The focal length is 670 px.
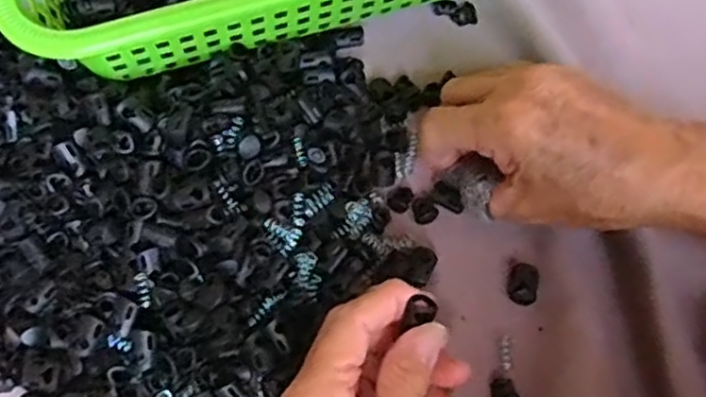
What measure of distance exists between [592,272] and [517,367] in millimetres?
62

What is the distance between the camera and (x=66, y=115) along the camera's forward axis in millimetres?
356

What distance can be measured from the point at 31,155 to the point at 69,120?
0.03 meters

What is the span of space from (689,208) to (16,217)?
32.2 centimetres

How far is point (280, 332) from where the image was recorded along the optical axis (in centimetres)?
32.5

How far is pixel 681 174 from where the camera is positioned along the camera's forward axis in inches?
11.39

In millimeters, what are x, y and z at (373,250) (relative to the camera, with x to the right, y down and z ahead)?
(11, 27, 352)

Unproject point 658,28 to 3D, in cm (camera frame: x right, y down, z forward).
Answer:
(19.2, -10.6, 42.1)

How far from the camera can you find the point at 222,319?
0.32m

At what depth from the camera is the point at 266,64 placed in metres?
0.38

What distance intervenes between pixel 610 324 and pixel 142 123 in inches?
10.22

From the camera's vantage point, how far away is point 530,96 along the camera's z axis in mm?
303

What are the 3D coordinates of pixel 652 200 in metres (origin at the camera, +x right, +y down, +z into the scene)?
(0.131, 0.001, 0.293)

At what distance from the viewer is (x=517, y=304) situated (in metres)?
0.34

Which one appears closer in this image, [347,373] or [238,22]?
[347,373]

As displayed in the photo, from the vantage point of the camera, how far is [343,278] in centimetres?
34.3

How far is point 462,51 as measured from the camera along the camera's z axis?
0.42 m

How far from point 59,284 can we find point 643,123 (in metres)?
0.29

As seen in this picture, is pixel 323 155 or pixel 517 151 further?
pixel 323 155

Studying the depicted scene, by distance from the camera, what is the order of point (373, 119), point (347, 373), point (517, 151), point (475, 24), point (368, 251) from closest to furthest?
point (347, 373) < point (517, 151) < point (368, 251) < point (373, 119) < point (475, 24)

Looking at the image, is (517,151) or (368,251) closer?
(517,151)

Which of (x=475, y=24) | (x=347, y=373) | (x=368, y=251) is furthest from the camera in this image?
(x=475, y=24)

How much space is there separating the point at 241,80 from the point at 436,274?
14.8cm
